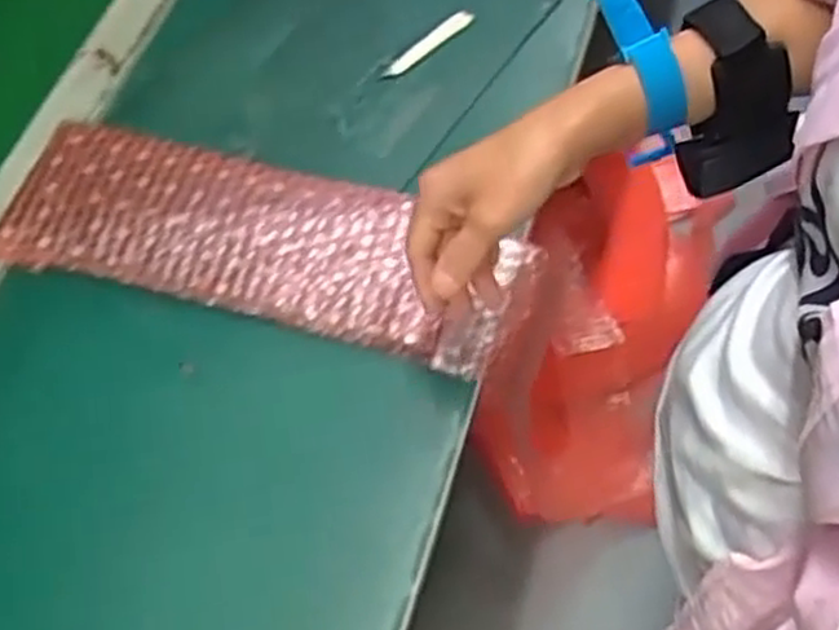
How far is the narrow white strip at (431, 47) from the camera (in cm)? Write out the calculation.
Edge pixels: (382, 79), (471, 12)
Physical size ≈ 7.9 cm
Size in the image = √((471 - 382)² + (79 - 12)²) = 111 px
Focal length ≈ 930 px
Depth = focal length × physical size / size in the image = 930 × 7.9 / 111 = 66.2 cm
